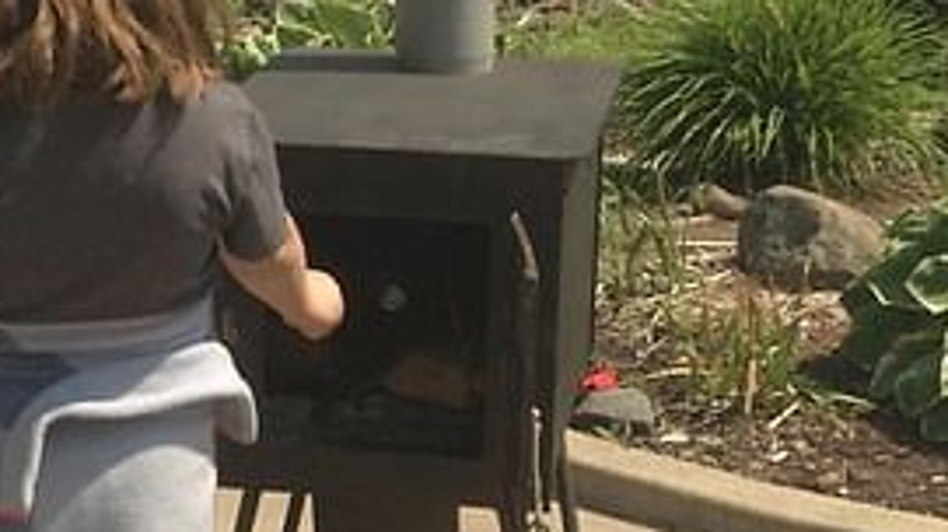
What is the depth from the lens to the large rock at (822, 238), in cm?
602.0
